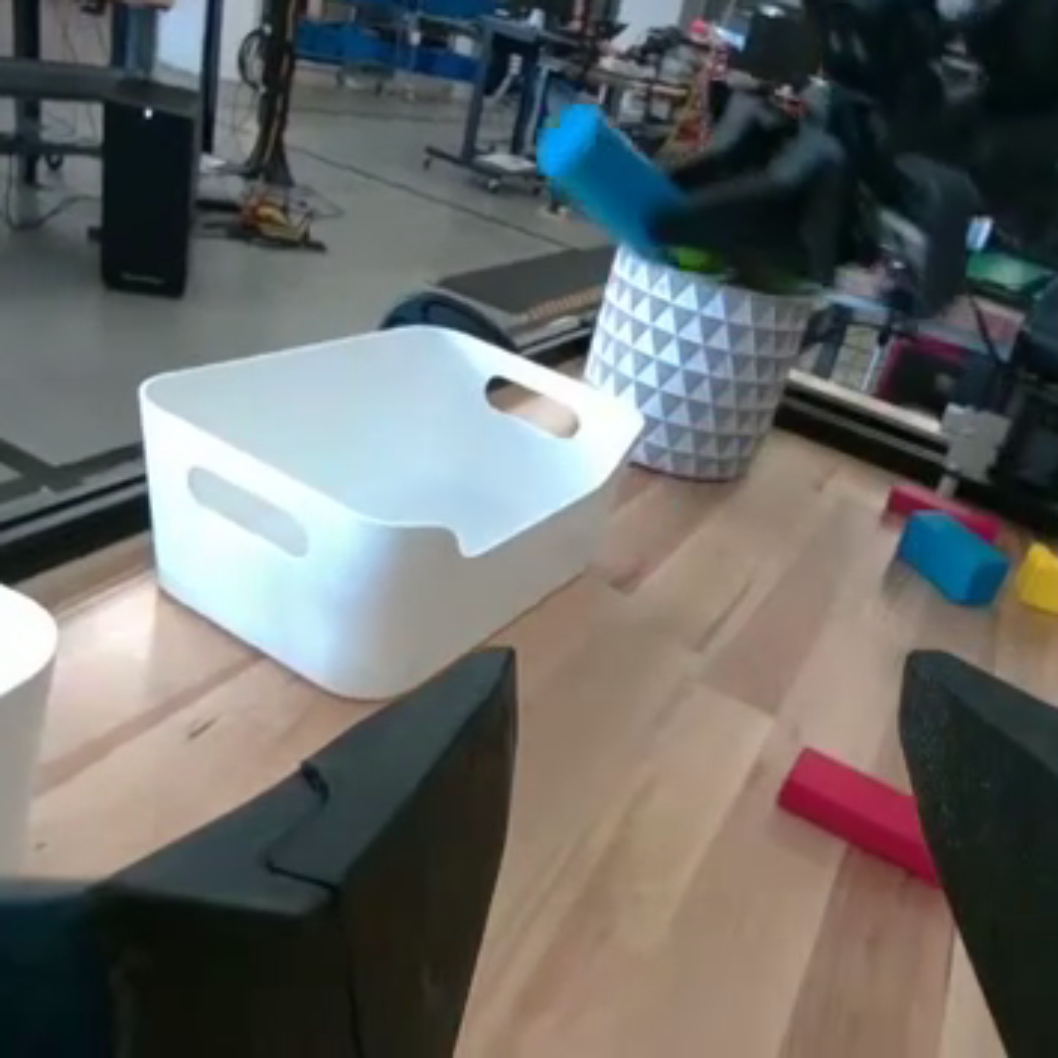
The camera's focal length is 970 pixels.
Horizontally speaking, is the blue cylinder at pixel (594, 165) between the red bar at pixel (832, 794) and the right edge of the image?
no
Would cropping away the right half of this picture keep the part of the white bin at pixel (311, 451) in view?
yes
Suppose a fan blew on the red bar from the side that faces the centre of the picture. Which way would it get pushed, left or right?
right
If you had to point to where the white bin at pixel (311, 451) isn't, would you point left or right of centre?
right
